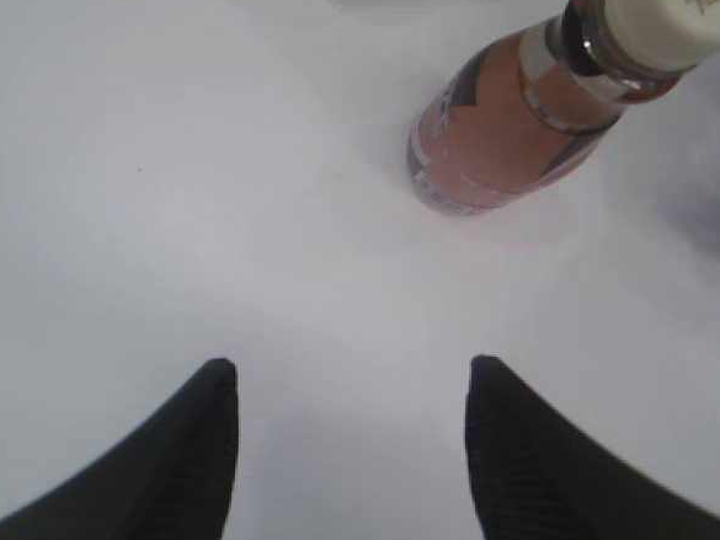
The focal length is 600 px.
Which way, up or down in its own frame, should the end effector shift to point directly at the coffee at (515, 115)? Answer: up
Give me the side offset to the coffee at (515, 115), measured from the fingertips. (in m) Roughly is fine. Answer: right by 0.05 metres
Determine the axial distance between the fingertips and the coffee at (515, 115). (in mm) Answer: roughly 94 millimetres
